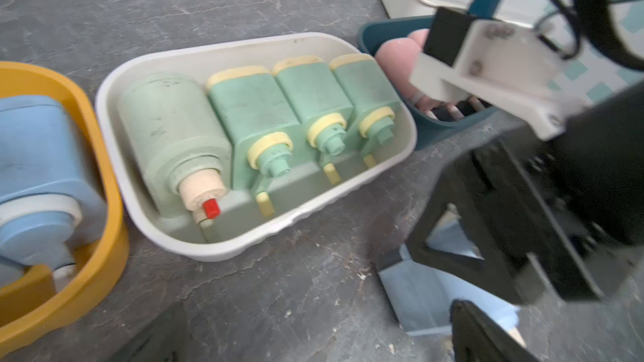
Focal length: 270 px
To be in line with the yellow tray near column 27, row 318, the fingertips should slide 12.8 cm left.
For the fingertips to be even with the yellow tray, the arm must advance 1.4 cm.
